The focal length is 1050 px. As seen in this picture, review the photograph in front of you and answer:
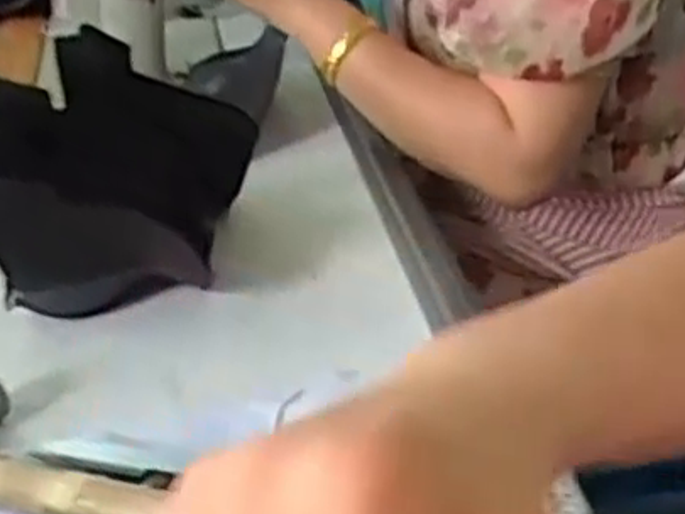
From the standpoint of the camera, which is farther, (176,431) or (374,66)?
(374,66)

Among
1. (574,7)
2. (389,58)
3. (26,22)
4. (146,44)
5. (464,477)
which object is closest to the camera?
(464,477)

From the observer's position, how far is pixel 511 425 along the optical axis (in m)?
0.217

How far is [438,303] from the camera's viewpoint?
0.676 metres

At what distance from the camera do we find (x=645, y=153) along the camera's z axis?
882 mm

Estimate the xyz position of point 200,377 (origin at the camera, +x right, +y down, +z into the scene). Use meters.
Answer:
(-0.081, 0.069, 0.605)

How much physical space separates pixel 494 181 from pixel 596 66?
115mm

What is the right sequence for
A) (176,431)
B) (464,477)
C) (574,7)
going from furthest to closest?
1. (574,7)
2. (176,431)
3. (464,477)

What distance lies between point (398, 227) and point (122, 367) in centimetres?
23.6

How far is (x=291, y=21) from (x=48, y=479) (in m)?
0.455

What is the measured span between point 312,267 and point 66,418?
0.655ft

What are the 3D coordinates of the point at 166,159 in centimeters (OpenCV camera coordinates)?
(-10.5, -5.8, 63.6)

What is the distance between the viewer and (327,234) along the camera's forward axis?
726 millimetres

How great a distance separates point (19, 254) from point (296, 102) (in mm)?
395

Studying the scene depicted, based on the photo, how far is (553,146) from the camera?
30.30 inches

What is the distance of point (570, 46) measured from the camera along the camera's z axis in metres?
0.722

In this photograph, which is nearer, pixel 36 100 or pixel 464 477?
pixel 464 477

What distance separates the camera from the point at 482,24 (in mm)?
751

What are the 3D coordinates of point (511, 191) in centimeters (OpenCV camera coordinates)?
(12.8, -4.9, 79.2)

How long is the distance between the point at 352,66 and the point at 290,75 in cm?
15.4

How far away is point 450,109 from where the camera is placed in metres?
0.772

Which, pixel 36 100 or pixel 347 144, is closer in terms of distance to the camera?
pixel 36 100

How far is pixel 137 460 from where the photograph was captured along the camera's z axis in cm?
52.6
